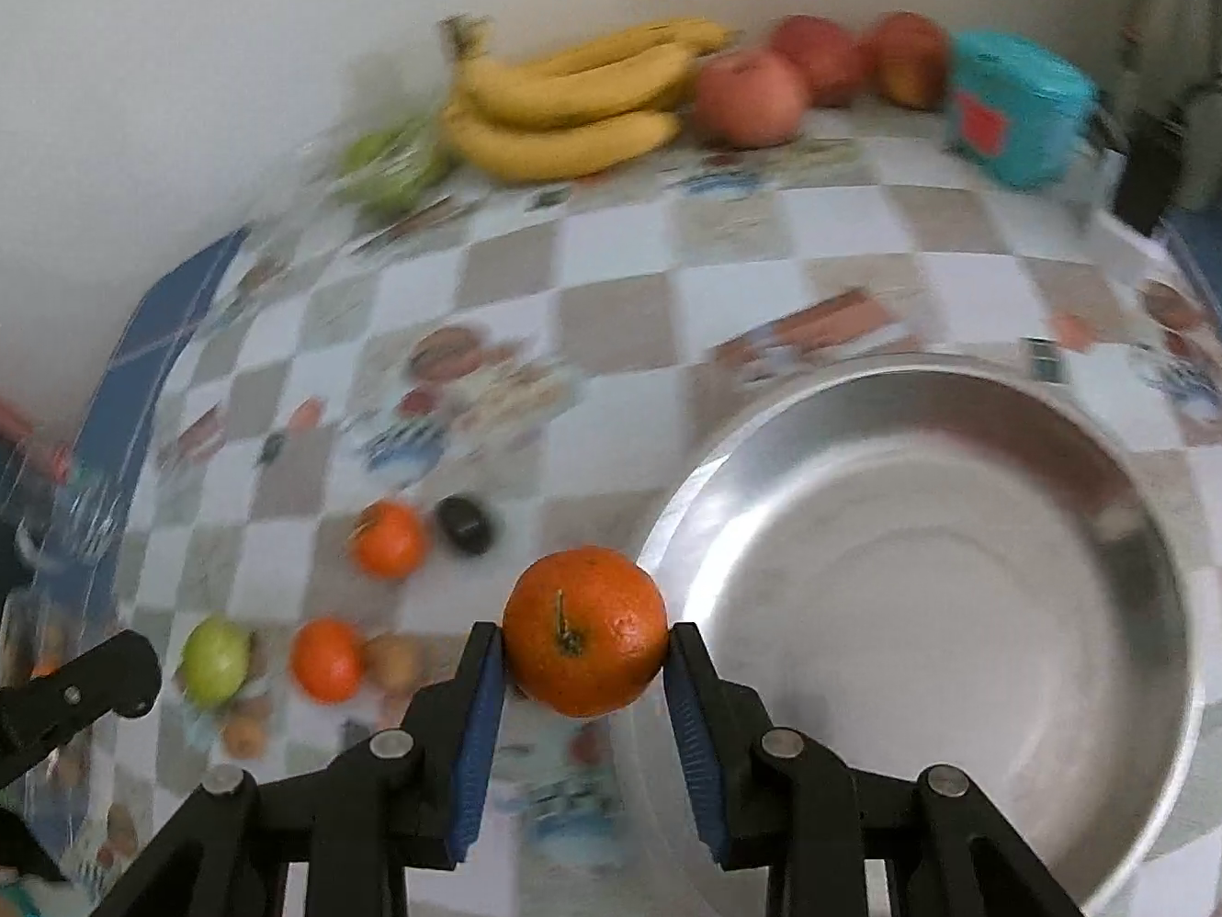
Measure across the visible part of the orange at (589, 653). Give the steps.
Physical size ≈ 3.6 cm
Endpoints: (569, 550), (602, 715)
Size in the image = √((602 − 569)² + (715 − 550)²) = 168 px
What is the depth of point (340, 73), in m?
0.378
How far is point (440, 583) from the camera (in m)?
0.252
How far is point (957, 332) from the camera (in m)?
0.218
